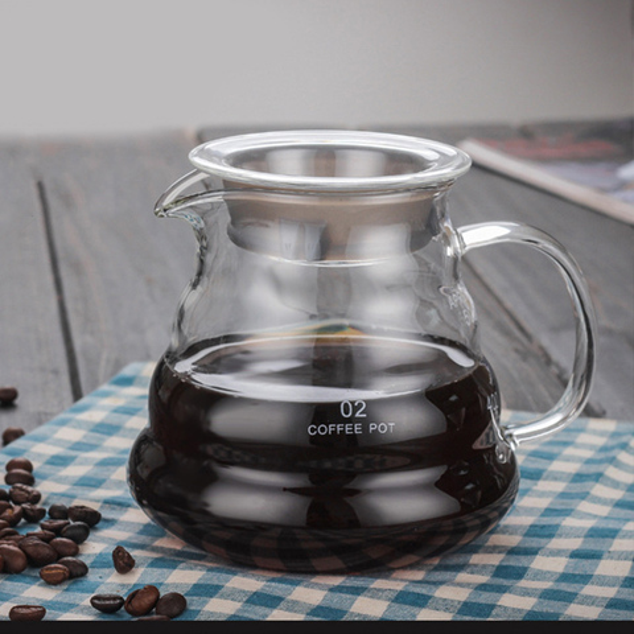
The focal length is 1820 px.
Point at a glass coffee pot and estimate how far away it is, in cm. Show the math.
Position in the image: (334, 361)
Edges: (326, 571), (342, 131)
Span in the image = sqrt((342 - 326)**2 + (571 - 131)**2) = 440 px
Actual span ~ 12.2 cm
Depth = focal length * actual span / span in the image = 1820 * 12.2 / 440 = 50.5 cm
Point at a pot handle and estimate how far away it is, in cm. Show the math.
Position in the image: (580, 317)
Edges: (522, 225), (572, 418)
Span in the image = sqrt((572 - 522)**2 + (418 - 225)**2) = 199 px
Actual span ~ 5.8 cm
Depth = focal length * actual span / span in the image = 1820 * 5.8 / 199 = 53.0 cm
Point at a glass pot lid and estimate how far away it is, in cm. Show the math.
Position in the image: (329, 161)
Edges: (189, 159), (469, 164)
Span in the image = sqrt((469 - 189)**2 + (164 - 159)**2) = 280 px
Actual span ~ 8.2 cm
Depth = focal length * actual span / span in the image = 1820 * 8.2 / 280 = 53.3 cm
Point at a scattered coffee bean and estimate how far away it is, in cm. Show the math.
Position in the image: (38, 551)
Edges: (20, 542), (56, 560)
Span in the image = sqrt((56 - 20)**2 + (560 - 542)**2) = 40 px
Actual span ~ 1.1 cm
Depth = focal length * actual span / span in the image = 1820 * 1.1 / 40 = 50.1 cm
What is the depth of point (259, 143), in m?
0.532
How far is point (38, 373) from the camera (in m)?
0.669
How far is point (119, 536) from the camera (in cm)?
52.4
